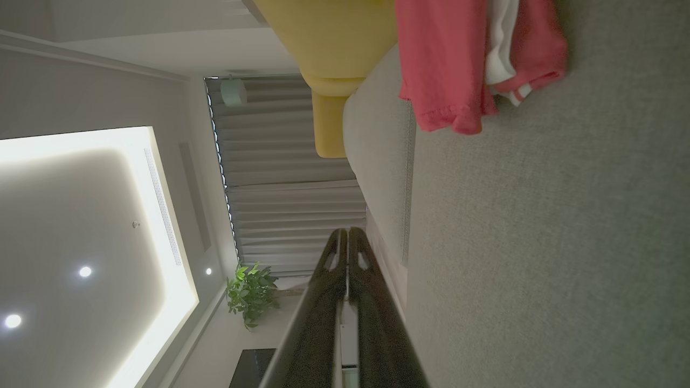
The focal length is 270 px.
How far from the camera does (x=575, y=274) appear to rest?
0.409 ft

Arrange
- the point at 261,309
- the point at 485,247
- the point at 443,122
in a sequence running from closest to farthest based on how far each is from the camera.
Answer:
the point at 485,247
the point at 443,122
the point at 261,309

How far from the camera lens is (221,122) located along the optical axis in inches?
139.70

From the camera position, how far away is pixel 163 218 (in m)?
3.026

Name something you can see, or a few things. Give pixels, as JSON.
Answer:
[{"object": "cloth", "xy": [448, 64]}]

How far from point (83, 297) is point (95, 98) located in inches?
63.47

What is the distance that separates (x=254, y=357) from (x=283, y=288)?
1234mm

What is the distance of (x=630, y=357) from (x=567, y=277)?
0.039m

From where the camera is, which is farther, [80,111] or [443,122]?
[80,111]

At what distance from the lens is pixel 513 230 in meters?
0.165

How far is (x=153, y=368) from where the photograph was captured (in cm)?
244.5

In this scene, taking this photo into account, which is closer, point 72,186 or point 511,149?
point 511,149

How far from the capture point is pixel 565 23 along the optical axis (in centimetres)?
12.3

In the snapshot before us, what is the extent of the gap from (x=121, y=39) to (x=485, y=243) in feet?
7.613

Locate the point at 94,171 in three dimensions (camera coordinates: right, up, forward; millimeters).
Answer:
(-2125, 369, 2165)

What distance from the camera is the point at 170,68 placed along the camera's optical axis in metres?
2.634

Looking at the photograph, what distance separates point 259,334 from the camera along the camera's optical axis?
3.279 metres

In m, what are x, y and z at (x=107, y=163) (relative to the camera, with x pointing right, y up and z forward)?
(-2.121, 0.461, 2.294)
